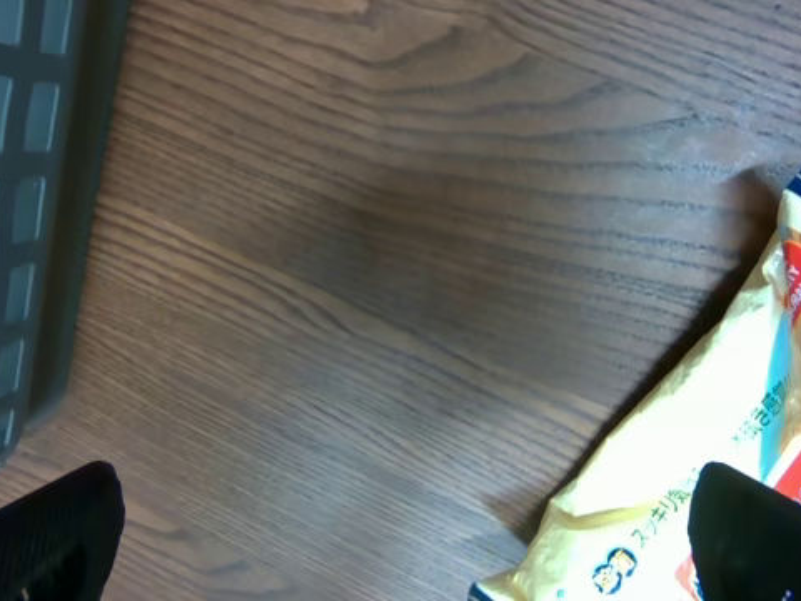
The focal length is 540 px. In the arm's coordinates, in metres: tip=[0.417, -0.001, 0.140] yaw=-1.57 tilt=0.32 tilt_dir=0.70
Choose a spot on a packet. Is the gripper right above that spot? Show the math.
Packet: pixel (791, 398)
Spot straight below the gripper: (464, 310)
Gap right in the picture ≈ 0.119 m
Gap up in the picture ≈ -0.019 m
Picture right, in the arm's axes = (cos(yaw), sin(yaw)) = (cos(-1.57), sin(-1.57)) = (0.001, -1.000)
Picture up, in the arm's axes = (-sin(yaw), cos(yaw)) = (1.000, 0.001)
Move = gap right × picture right + gap up × picture up = 0.119 × (0.001, -1.000) + (-0.019) × (1.000, 0.001) = (-0.019, -0.119) m
New position = tip + move = (0.417, -0.001) + (-0.019, -0.119) = (0.398, -0.120) m
Distance to move = √((-0.019)² + (-0.119)²) = 0.121 m
Lined up (within 0.02 m)? 0.121 ≥ 0.02, so no
